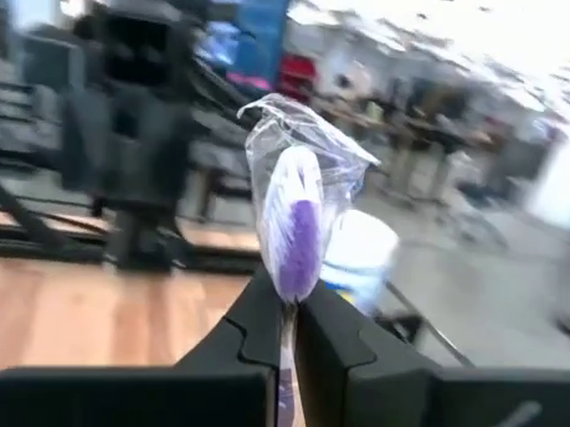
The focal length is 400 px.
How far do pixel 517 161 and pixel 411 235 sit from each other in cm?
141.0

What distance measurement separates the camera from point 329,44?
5.30 m

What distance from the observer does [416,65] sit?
521.4 cm

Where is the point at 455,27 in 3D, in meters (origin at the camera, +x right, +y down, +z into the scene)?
(2.012, -2.214, 5.021)

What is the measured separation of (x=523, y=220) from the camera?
222.91 inches

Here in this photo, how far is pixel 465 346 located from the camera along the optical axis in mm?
2404

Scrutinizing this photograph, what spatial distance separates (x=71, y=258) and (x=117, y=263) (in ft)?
0.24

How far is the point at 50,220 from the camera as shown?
0.69 metres

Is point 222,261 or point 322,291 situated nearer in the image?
point 322,291

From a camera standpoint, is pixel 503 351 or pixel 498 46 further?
pixel 498 46

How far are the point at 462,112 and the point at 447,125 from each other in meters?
0.26

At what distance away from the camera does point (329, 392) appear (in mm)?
68

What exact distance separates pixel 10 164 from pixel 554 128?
604.4 centimetres

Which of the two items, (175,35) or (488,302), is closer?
(175,35)

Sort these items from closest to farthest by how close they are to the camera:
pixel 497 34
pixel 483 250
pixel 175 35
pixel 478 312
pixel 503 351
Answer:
pixel 175 35
pixel 503 351
pixel 478 312
pixel 483 250
pixel 497 34

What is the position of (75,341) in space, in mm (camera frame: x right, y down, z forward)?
(-247, 152, 452)

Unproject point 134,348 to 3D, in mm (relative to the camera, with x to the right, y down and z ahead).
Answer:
(-182, 163, 472)

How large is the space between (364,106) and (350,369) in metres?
5.63

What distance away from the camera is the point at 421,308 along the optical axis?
8.882 ft

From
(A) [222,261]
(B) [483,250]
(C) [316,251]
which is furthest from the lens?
(B) [483,250]

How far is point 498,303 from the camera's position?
10.082ft

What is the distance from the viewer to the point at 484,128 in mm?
5290

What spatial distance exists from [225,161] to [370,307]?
0.859 feet
